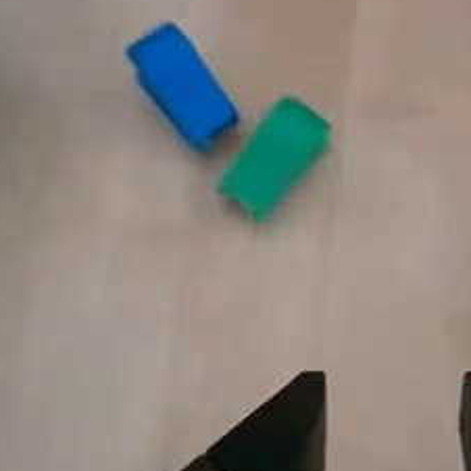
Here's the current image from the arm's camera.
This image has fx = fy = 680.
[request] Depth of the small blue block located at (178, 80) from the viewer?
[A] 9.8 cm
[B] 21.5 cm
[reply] [B]
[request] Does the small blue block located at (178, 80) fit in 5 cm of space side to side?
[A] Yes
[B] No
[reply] [A]
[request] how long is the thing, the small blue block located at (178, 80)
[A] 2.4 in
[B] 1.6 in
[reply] [B]
